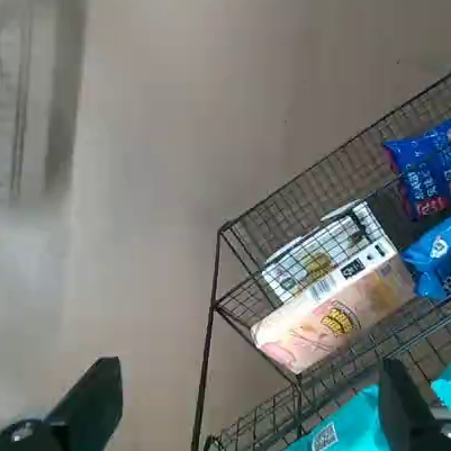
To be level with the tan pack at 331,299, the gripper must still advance 0.23m.
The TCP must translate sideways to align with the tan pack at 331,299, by 0.06m right.
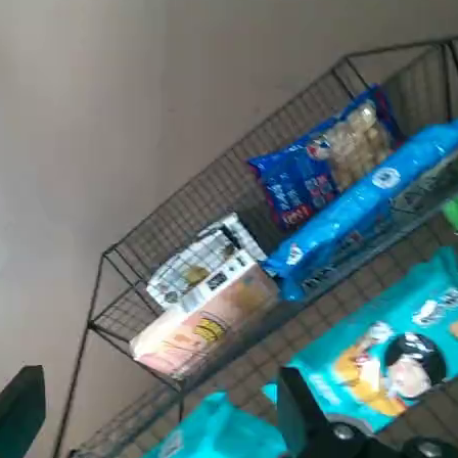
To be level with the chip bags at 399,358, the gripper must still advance 0.04m.
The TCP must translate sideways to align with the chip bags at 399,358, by 0.11m right.
